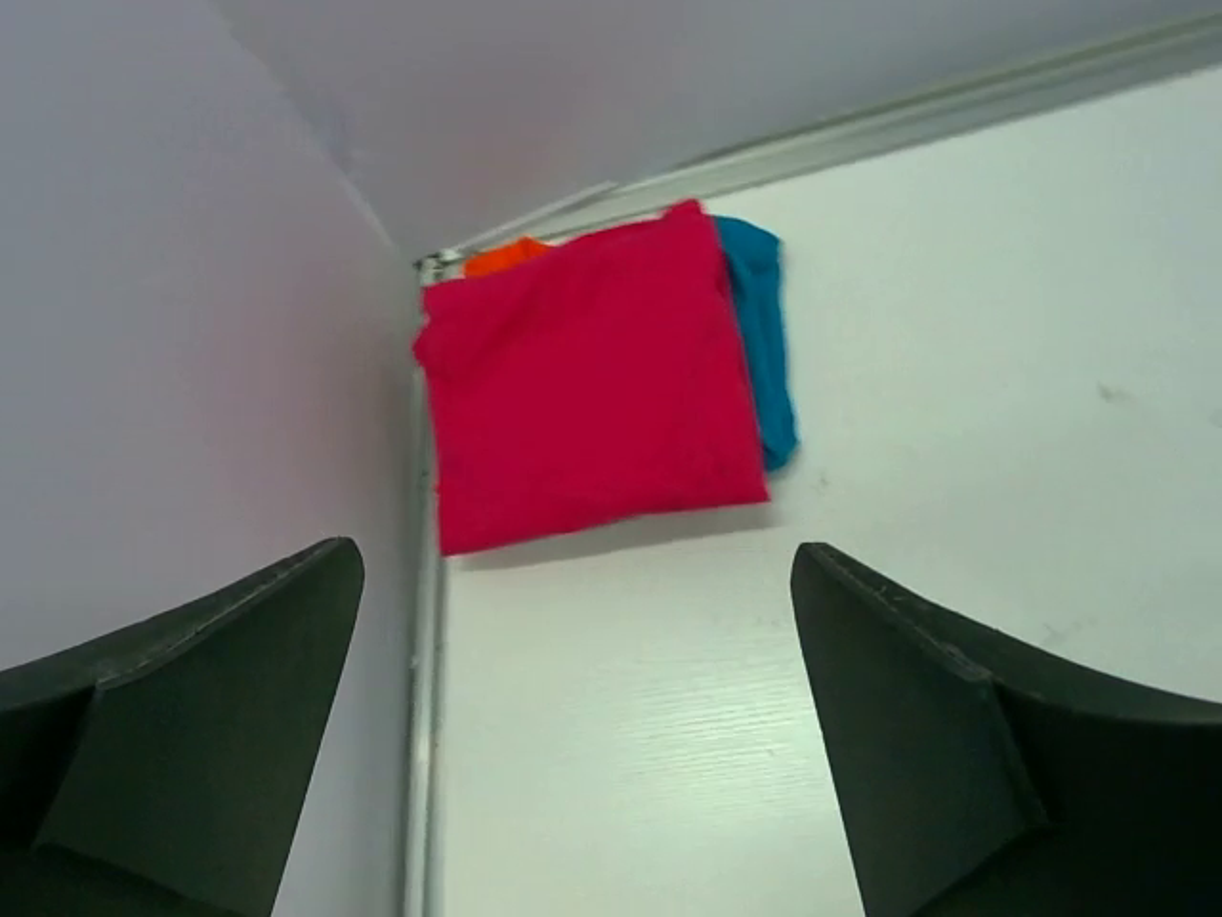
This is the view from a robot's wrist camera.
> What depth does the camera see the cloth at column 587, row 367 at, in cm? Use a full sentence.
From the viewpoint of this photo, the cloth at column 587, row 367 is 52.3 centimetres away.
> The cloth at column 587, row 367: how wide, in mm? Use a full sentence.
The cloth at column 587, row 367 is approximately 229 millimetres in width.
